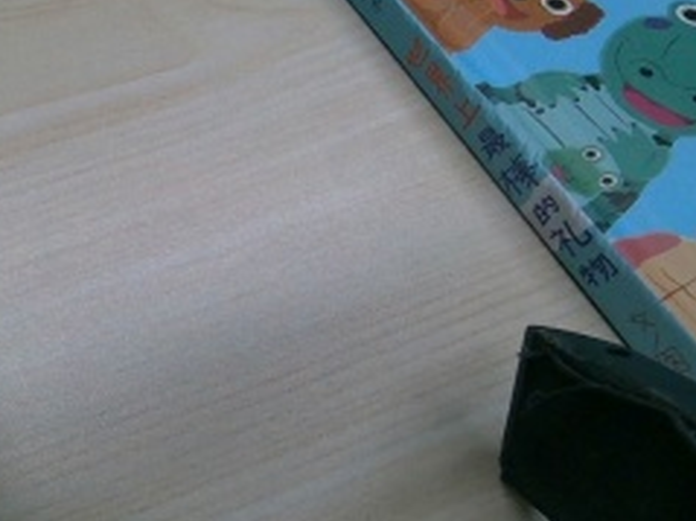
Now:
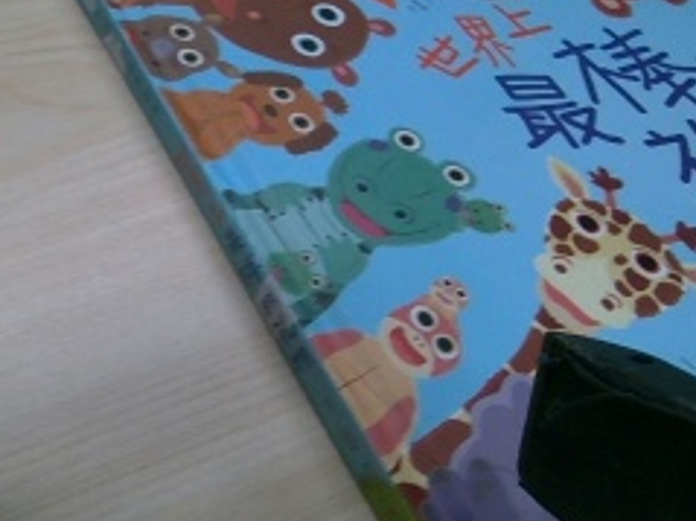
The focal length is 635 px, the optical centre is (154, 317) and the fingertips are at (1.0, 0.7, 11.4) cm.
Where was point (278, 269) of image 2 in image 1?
[557, 168]
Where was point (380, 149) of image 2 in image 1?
[660, 27]
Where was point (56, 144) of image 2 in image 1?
[268, 49]
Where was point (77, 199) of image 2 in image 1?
[301, 105]
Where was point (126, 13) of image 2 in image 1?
out of view
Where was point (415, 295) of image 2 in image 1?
out of view
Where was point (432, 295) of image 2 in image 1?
out of view
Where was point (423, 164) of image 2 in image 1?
out of view
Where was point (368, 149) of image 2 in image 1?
[645, 28]
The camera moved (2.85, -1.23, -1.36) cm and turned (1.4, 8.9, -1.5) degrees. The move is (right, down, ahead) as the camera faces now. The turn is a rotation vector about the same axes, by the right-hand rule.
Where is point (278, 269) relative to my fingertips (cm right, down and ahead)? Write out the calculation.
Match in image 1: (557, 168)
Lens distortion: small
With the camera's turn undone = (557, 168) rotated by (-1.4, -8.9, 1.5) degrees = (432, 204)
Parallax in x = 432 - 278 = 154 px
Pixels from centre = 432 - 154 = 278 px
Depth = (focal length * move right - pixels from centre * move ahead) / parallax = (635 * 2.85 - 278 * (-1.36)) / 154 = (1809.75 - (-378.08)) / 154 = 2187.83 / 154 = 14.2 cm
Right of the camera = (x - centre x) * depth / focal length = (278 - 154) * 14.2 / 635 = 2.8 cm
Down from the camera = (y - centre y) * depth / focal length = (269 - 317) * 14.2 / 635 = -1.1 cm
From the fingertips = (right, down, depth) - fingertips = (2.8, -1.1, 14.2) - (1.0, 0.7, 11.4) = (1.8, -1.8, 2.8) cm
Between the fingers? no
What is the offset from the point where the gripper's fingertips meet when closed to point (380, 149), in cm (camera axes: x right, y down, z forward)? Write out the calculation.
Match in image 1: (660, 27)
Lens distortion: small
With the camera's turn undone = (660, 27) rotated by (-1.4, -8.9, 1.5) degrees = (518, 84)
Parallax in x = 518 - 380 = 138 px
Pixels from centre = 518 - 154 = 364 px
Depth = (focal length * move right - pixels from centre * move ahead) / parallax = (635 * 2.85 - 364 * (-1.36)) / 138 = (1809.75 - (-495.04)) / 138 = 2304.79 / 138 = 16.7 cm
Right of the camera = (x - centre x) * depth / focal length = (380 - 154) * 16.7 / 635 = 5.9 cm
Down from the camera = (y - centre y) * depth / focal length = (149 - 317) * 16.7 / 635 = -4.4 cm
From the fingertips = (right, down, depth) - fingertips = (5.9, -4.4, 16.7) - (1.0, 0.7, 11.4) = (4.9, -5.1, 5.3) cm
Between the fingers? no
